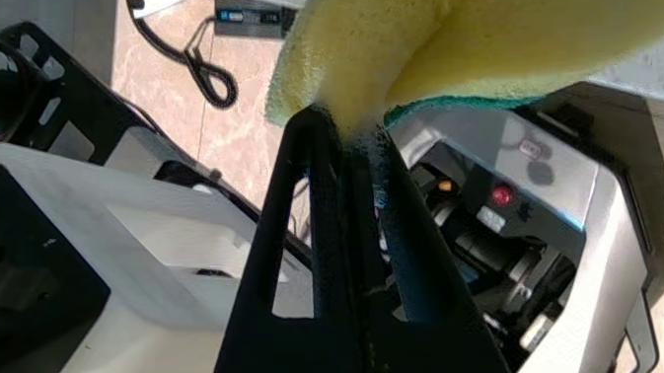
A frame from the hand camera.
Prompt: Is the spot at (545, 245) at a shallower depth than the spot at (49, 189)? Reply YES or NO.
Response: NO

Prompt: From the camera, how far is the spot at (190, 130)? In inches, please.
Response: 67.5 inches

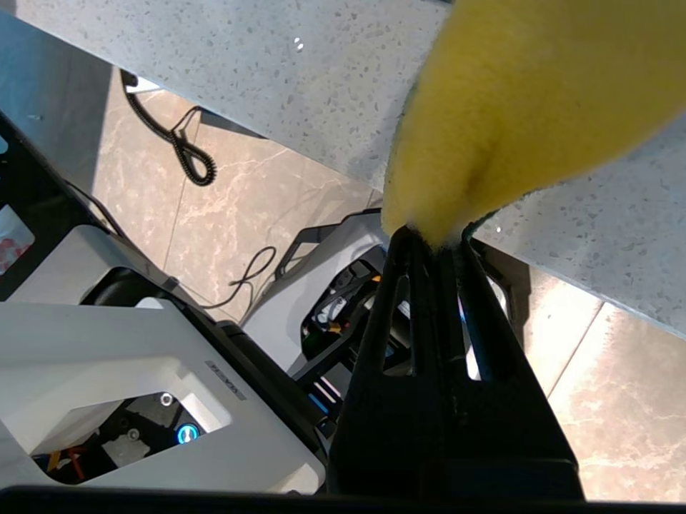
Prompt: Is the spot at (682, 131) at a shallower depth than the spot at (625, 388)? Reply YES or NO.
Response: YES

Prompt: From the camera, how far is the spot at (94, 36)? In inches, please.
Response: 13.3 inches

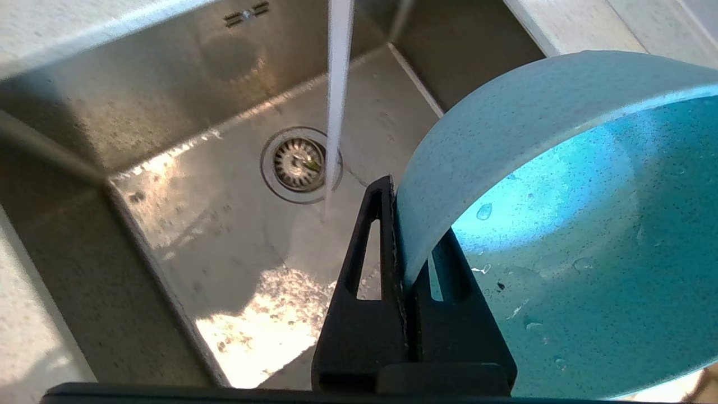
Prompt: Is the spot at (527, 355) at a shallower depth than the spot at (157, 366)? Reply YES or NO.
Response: YES

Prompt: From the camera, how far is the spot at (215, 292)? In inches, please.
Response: 17.7 inches

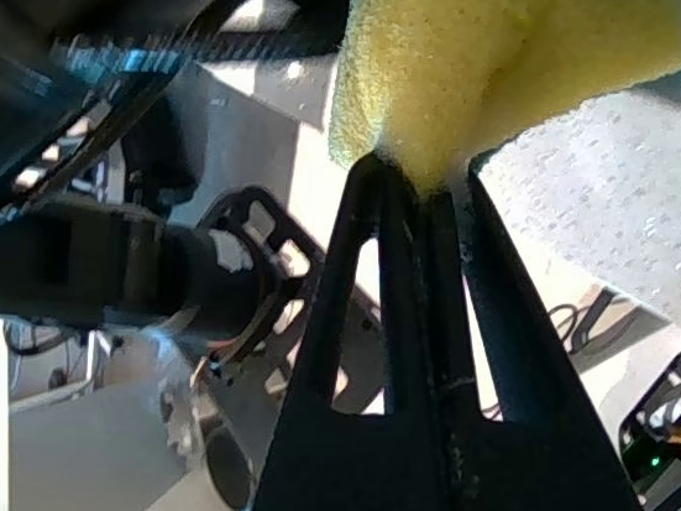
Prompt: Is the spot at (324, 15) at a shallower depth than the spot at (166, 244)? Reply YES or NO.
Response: YES

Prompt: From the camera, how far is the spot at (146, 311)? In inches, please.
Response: 20.6 inches

